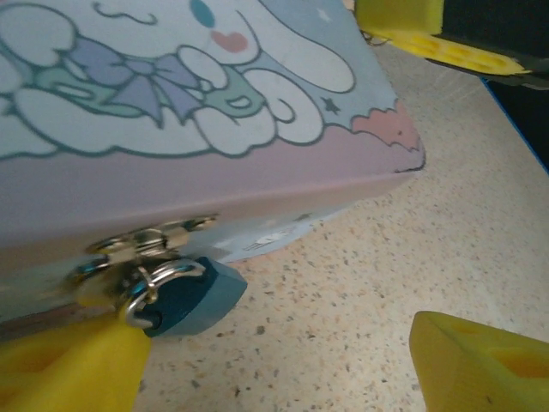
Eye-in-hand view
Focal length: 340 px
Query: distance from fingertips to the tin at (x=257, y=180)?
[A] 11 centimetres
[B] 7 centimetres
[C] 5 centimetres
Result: [C] 5 centimetres
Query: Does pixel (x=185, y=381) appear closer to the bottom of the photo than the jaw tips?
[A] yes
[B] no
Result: [A] yes
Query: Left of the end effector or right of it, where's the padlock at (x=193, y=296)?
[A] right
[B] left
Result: [B] left
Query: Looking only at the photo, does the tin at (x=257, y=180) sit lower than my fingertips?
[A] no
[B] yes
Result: [A] no
